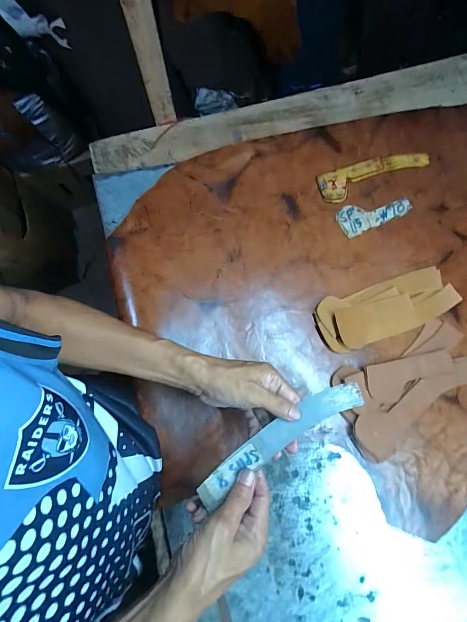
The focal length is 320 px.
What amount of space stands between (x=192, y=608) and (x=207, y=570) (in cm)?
2.9

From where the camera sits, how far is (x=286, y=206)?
54.3 cm

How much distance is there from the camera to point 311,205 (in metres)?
0.546

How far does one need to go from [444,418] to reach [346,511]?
0.196 m

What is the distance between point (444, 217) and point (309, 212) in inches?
9.12

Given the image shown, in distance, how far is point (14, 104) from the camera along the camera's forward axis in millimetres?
1030

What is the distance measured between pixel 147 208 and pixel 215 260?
14.1 centimetres

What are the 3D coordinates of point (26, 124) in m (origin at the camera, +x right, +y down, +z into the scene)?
(-0.702, -0.635, 1.090)

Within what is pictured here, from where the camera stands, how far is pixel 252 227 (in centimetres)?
53.1

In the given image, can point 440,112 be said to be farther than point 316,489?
Yes

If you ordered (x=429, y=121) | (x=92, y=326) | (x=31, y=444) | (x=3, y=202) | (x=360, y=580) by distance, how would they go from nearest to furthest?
(x=31, y=444) → (x=92, y=326) → (x=360, y=580) → (x=429, y=121) → (x=3, y=202)

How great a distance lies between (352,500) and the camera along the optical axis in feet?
1.458

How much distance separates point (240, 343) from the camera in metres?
0.484

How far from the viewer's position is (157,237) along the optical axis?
1.691 feet

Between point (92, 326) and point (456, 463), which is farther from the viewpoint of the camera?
point (456, 463)

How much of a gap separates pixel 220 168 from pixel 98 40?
861 millimetres

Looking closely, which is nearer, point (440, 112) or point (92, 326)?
point (92, 326)

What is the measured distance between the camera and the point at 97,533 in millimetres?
273

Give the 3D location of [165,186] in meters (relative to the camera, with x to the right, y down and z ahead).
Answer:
(-0.114, -0.208, 0.535)

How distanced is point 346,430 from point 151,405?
27.8 centimetres

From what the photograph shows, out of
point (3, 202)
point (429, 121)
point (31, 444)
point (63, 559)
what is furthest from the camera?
point (3, 202)

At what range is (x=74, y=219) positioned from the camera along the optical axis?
1432 millimetres

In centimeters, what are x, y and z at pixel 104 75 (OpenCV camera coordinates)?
(-43.6, -79.4, 108.2)
